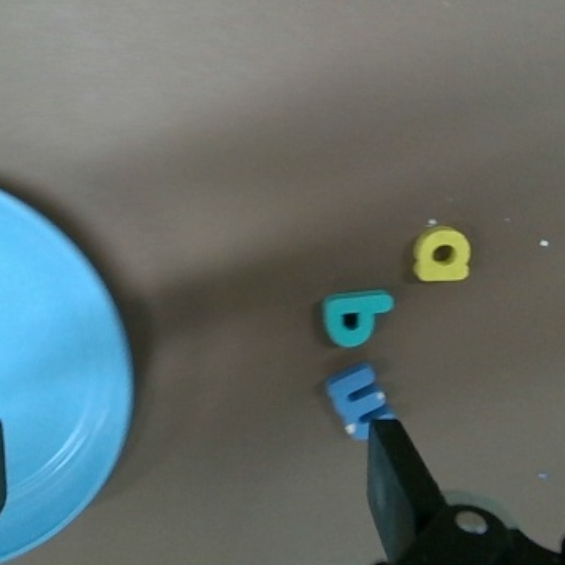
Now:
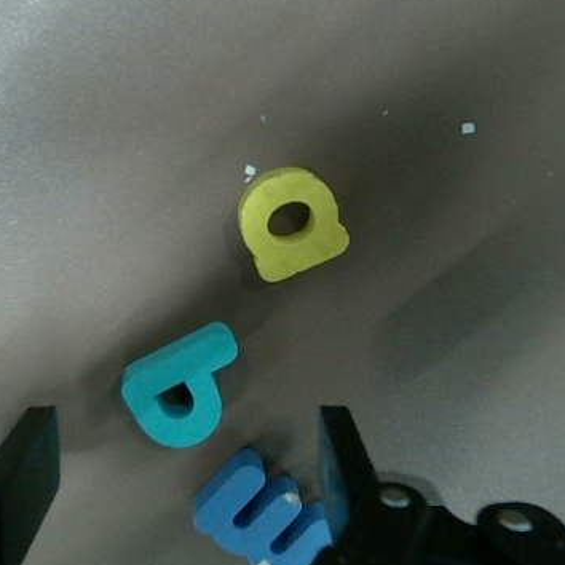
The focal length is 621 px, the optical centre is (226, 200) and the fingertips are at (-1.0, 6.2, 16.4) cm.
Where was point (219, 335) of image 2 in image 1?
[385, 296]
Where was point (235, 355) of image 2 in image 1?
[389, 309]
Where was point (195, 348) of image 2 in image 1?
[370, 298]
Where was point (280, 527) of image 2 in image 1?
[368, 409]
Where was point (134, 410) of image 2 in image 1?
[325, 317]
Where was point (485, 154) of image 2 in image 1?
[548, 259]
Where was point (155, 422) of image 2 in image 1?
[333, 327]
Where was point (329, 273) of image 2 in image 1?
[450, 288]
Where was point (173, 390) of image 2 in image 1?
[350, 314]
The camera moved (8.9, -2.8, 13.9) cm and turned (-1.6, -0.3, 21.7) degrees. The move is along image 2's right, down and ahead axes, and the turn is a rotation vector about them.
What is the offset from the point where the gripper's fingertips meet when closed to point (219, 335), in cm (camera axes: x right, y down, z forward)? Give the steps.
Same point in image 1: (385, 296)
Lens distortion: small
Without the rotation = (385, 296) rotated by (1.6, 0.3, -21.7) degrees = (409, 213)
Disparity in x = 409 - 219 = 190 px
Pixels from centre = 409 - 226 = 183 px
Depth = (focal length * move right - pixels from centre * move ahead) / disparity = (621 * 8.9 - 183 * 13.9) / 190 = (5526.9 - 2543.7) / 190 = 2983.2 / 190 = 15.7 cm
Right of the camera = (x - centre x) * depth / focal length = (219 - 226) * 15.7 / 621 = -0.2 cm
Down from the camera = (y - centre y) * depth / focal length = (335 - 200) * 15.7 / 621 = 3.4 cm
From the fingertips = (right, down, depth) - fingertips = (-0.2, 3.4, 15.7) - (-1.0, 6.2, 16.4) = (0.8, -2.8, -0.7) cm
Between the fingers? no
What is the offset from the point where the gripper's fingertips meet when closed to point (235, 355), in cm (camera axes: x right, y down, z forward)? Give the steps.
Same point in image 1: (389, 309)
Lens distortion: small
Without the rotation = (389, 309) rotated by (1.6, 0.3, -21.7) degrees = (417, 223)
Disparity in x = 417 - 235 = 182 px
Pixels from centre = 417 - 226 = 191 px
Depth = (focal length * move right - pixels from centre * move ahead) / disparity = (621 * 8.9 - 191 * 13.9) / 182 = (5526.9 - 2654.9) / 182 = 2872 / 182 = 15.8 cm
Right of the camera = (x - centre x) * depth / focal length = (235 - 226) * 15.8 / 621 = 0.2 cm
Down from the camera = (y - centre y) * depth / focal length = (355 - 200) * 15.8 / 621 = 3.9 cm
From the fingertips = (right, down, depth) - fingertips = (0.2, 3.9, 15.8) - (-1.0, 6.2, 16.4) = (1.2, -2.3, -0.6) cm
Between the fingers? no
